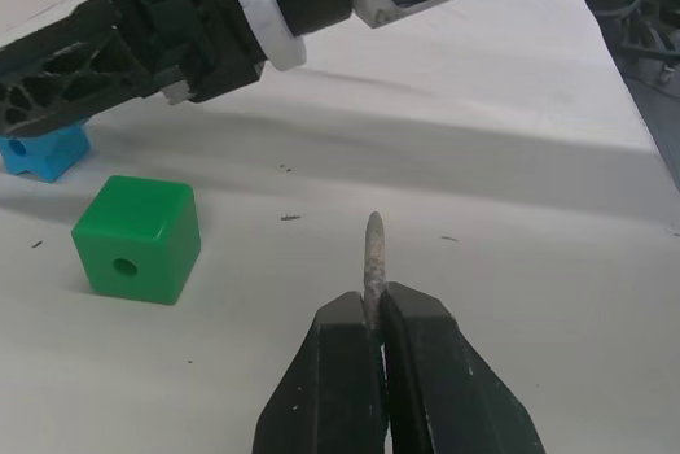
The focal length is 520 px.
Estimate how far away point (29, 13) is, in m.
0.351
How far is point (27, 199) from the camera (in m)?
0.204
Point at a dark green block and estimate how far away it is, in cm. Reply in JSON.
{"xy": [135, 239], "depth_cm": 15.0}
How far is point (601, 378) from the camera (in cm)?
15.6
